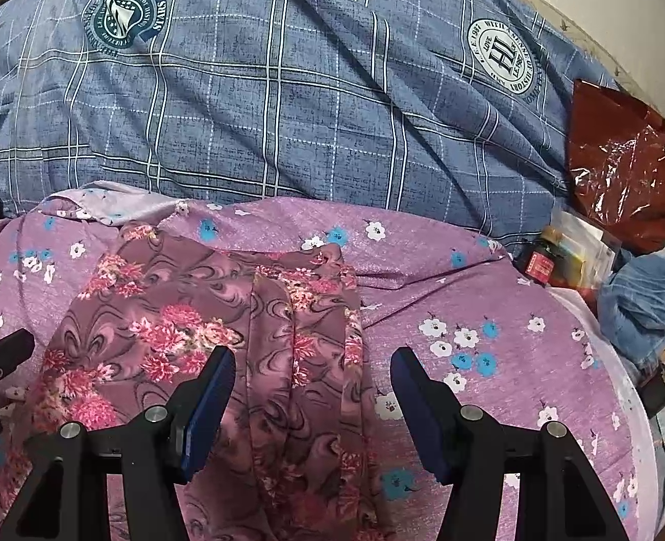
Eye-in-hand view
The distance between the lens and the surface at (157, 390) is 137mm.
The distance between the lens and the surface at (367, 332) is 260mm.
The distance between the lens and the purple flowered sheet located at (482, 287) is 336mm.
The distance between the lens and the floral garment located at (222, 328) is 179mm.
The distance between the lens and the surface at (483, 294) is 325mm.
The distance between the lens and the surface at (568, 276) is 377mm.
